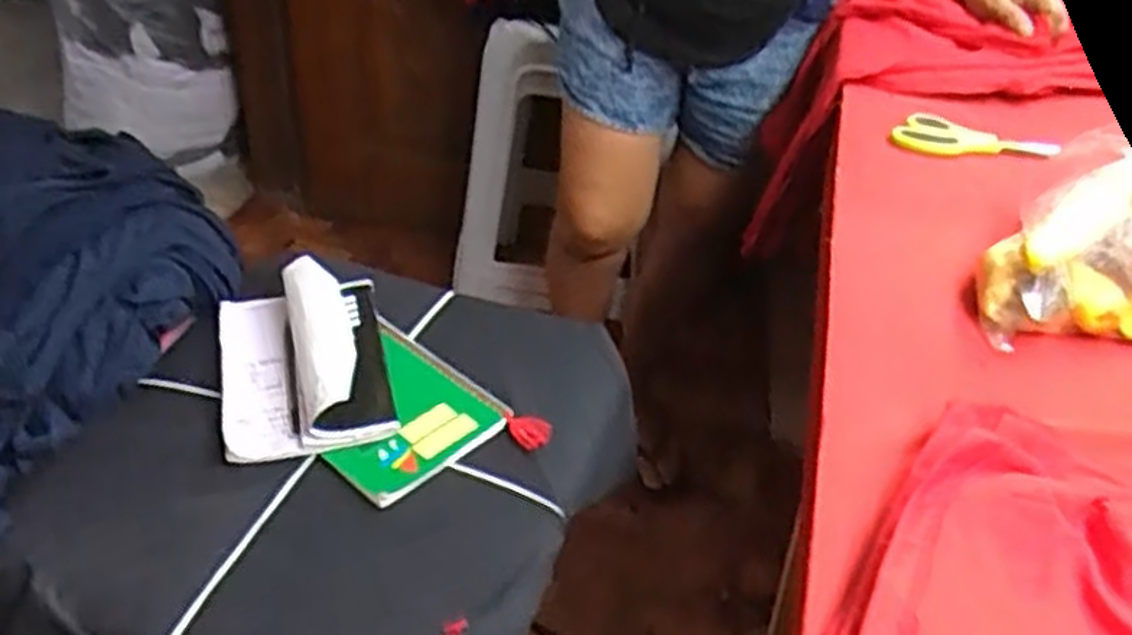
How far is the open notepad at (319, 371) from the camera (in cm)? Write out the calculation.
Opposite edges: (308, 253), (308, 455)
Actual size across the line of sight ≈ 17.9 cm
Apparent size = 455 - 253 = 202 px
Focal length ≈ 970 px
Distance from the camera = focal length · actual size / apparent size = 970 · 17.9 / 202 = 86.0 cm
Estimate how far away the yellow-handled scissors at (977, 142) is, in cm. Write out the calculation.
Opposite edges: (906, 118), (1056, 155)
Actual size across the line of sight ≈ 14.3 cm
Apparent size = √((1056 - 906)² + (155 - 118)²) = 154 px
Distance from the camera = focal length · actual size / apparent size = 970 · 14.3 / 154 = 90.1 cm
